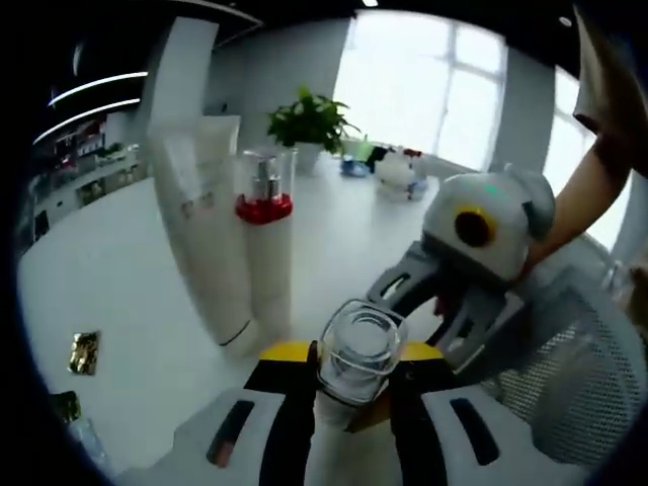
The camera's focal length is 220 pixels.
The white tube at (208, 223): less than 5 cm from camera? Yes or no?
No.
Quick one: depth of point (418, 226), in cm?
51.7 cm.
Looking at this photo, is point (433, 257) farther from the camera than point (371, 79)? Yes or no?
No.
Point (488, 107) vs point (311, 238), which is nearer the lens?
Point (311, 238).
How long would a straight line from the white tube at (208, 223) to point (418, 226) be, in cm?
49.4 cm.
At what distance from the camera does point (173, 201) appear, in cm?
7.6 cm.
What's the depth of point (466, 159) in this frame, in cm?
178.9 cm.
